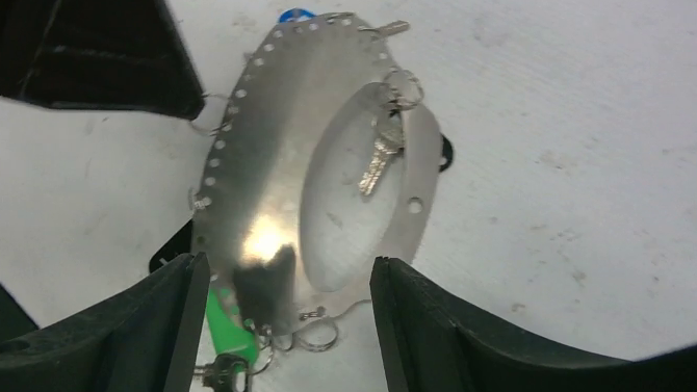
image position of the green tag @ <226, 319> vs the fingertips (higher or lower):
Lower
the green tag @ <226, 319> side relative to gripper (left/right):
Left
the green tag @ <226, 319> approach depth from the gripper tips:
1 in
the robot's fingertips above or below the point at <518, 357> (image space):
Above
